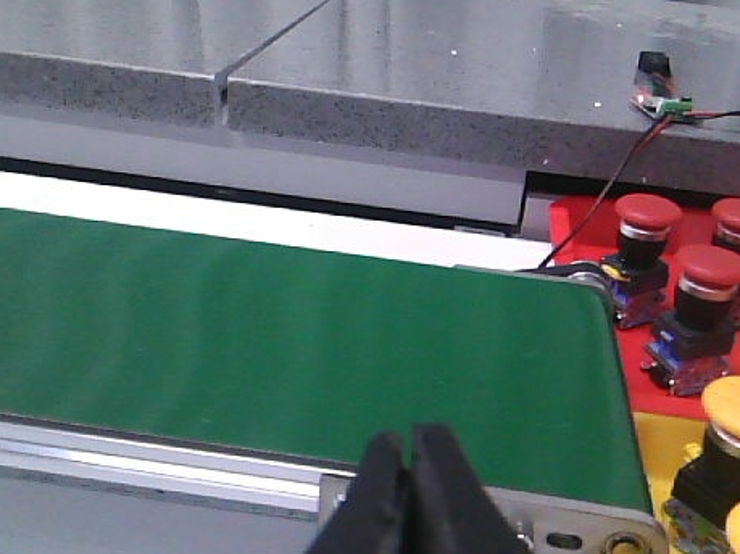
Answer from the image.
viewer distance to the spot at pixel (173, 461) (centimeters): 26.9
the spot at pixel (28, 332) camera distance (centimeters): 32.1
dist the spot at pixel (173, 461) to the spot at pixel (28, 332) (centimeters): 9.5
